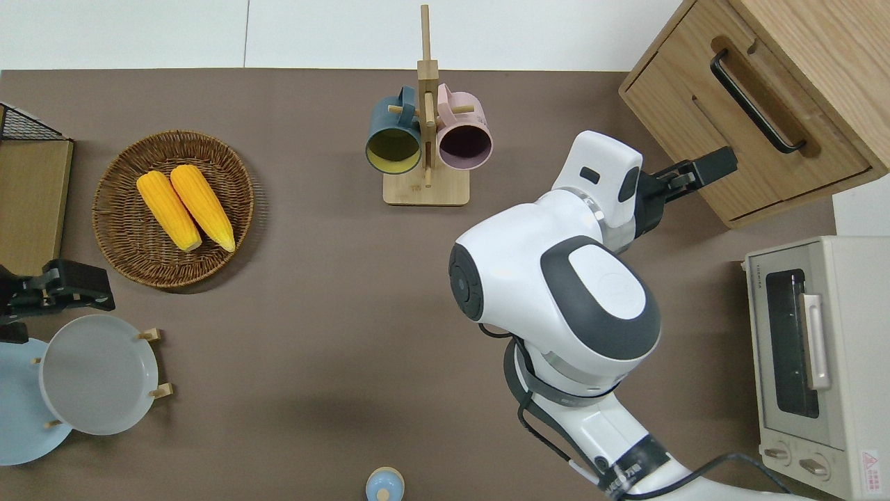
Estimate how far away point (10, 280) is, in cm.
40.8
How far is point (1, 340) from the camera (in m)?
0.482
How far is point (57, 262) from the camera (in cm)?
43.3
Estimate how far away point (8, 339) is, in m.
0.488
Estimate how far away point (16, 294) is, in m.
0.415
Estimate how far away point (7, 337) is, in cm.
48.7
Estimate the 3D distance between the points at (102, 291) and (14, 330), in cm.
12.4
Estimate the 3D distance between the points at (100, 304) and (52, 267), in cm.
8.3
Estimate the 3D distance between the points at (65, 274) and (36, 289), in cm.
2.8
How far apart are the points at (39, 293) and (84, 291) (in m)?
0.032
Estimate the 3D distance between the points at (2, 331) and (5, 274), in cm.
12.2
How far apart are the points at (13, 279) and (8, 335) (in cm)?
12.2
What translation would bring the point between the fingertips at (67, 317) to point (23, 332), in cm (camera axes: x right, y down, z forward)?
-3.9, 1.4, -0.9
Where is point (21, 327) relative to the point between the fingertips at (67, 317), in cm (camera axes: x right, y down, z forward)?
-4.2, 0.9, -0.9
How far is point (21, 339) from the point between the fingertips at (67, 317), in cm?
4.4
